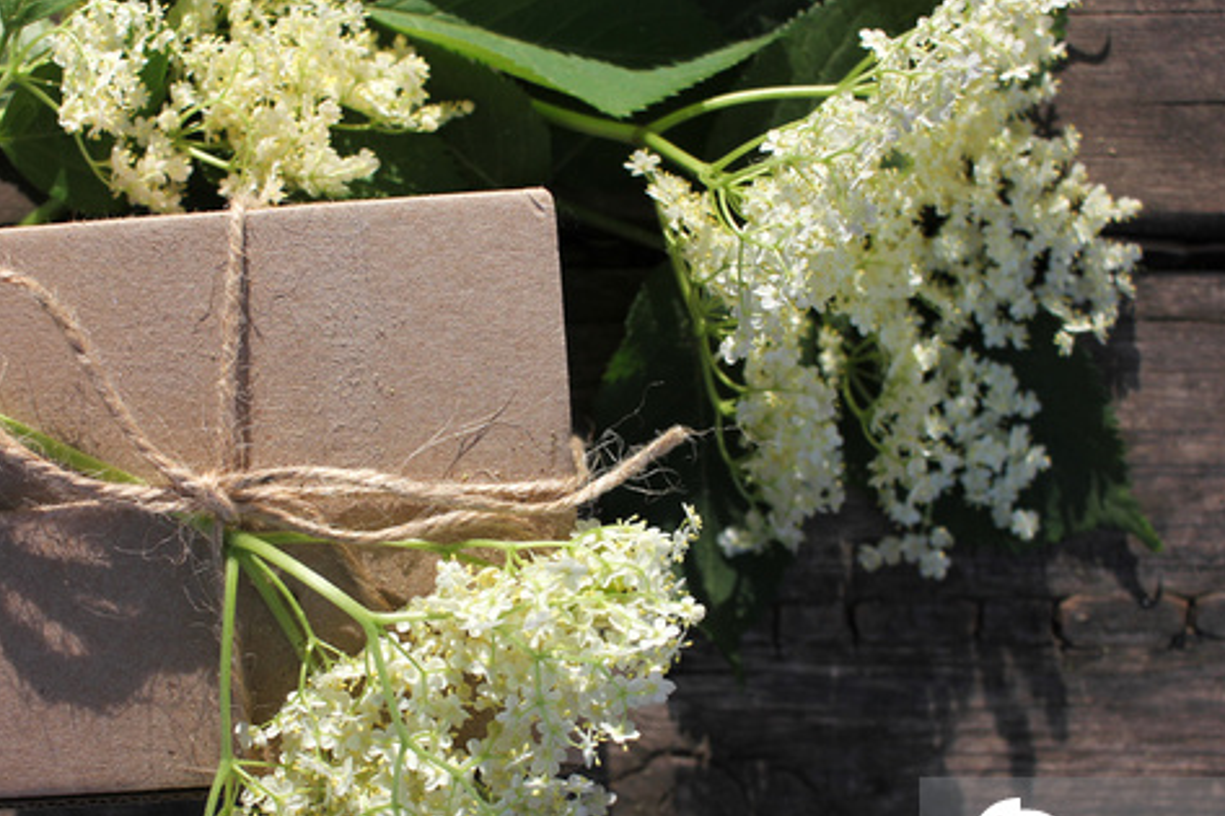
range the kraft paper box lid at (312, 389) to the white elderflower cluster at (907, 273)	12.8 cm
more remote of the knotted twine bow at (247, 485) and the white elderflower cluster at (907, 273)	the white elderflower cluster
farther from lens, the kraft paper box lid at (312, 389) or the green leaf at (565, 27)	the green leaf
